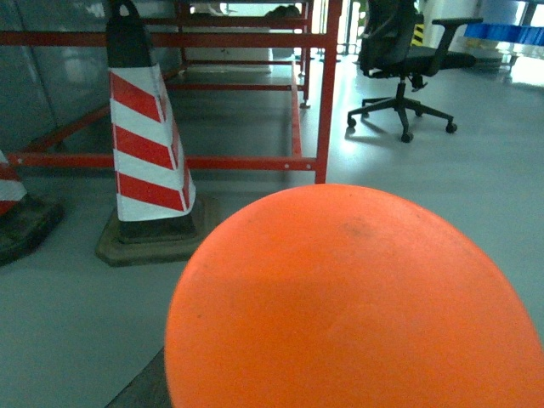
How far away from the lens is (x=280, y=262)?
0.291 feet

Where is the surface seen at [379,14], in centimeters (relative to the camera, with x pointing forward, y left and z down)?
(185.9, -54.8, -107.7)

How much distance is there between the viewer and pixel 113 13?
856 mm

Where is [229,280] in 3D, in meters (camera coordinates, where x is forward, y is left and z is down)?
(0.087, 0.012, 0.017)

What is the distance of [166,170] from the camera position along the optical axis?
973 millimetres

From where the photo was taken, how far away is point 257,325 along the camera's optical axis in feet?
0.253

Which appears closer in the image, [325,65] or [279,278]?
[279,278]

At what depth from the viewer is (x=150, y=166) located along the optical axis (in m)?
0.960

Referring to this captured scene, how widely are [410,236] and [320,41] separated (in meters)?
1.103

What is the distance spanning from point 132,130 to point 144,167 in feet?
0.345

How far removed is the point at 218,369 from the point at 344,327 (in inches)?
1.11

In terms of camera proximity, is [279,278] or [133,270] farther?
[133,270]

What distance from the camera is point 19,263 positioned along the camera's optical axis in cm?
99.8

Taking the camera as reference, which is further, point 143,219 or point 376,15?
point 376,15

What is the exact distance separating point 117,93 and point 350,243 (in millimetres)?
948

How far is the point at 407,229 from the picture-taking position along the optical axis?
9.5 cm

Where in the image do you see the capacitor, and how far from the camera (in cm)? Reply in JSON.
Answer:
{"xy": [358, 297], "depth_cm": 7.8}

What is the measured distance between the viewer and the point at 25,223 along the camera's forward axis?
1.067m
